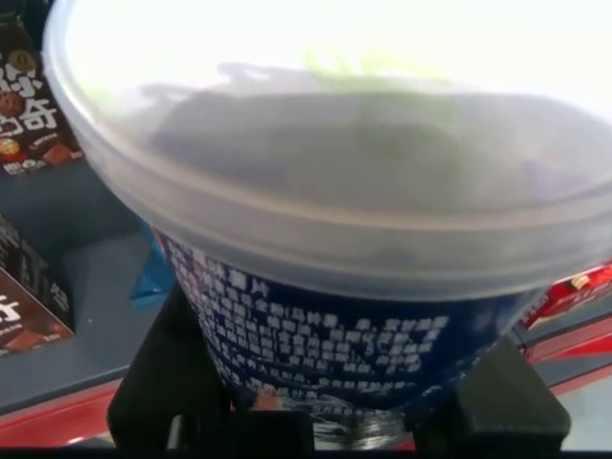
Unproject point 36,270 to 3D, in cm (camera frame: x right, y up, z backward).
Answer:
(-18.6, -2.8, -27.8)

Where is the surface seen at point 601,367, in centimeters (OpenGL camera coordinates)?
(75.8, -35.8, -114.0)

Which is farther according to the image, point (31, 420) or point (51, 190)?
point (51, 190)

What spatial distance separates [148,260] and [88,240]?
8.2 cm

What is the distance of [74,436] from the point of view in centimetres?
30.8

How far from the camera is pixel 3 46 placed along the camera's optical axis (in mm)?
321

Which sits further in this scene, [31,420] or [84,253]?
[84,253]

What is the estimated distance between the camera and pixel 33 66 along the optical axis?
34.0 centimetres

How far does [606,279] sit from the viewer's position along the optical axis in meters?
0.725

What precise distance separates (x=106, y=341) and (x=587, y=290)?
2.427 feet

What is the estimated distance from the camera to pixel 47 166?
41.9cm

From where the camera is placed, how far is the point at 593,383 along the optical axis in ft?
3.907

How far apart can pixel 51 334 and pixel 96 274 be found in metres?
0.062

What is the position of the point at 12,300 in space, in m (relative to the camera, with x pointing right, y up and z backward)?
(-0.188, -0.045, -0.255)

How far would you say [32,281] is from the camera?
0.876 feet

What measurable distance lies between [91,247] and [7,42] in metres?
0.177

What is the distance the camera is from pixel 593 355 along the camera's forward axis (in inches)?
43.96

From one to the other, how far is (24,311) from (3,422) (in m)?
0.085

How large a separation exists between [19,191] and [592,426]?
1.382 m

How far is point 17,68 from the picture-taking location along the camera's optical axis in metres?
0.336
